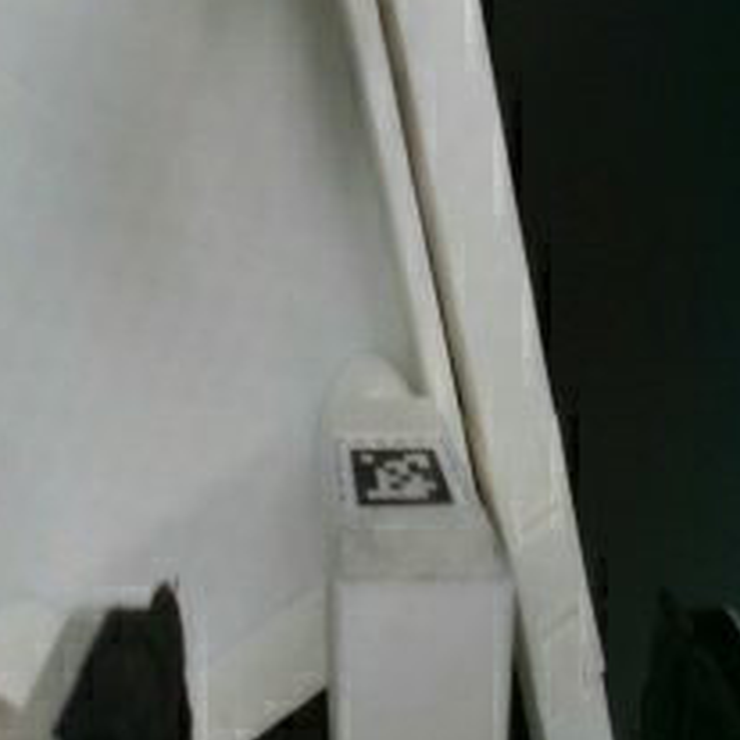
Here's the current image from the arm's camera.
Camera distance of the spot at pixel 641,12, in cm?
The camera is 17.5 centimeters from the spot at pixel 641,12.
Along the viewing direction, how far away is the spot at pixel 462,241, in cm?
It's about 15.2 centimeters away.
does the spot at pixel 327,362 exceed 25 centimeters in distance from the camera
no
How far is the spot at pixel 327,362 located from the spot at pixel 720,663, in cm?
Roughly 12.2 centimeters in a straight line.
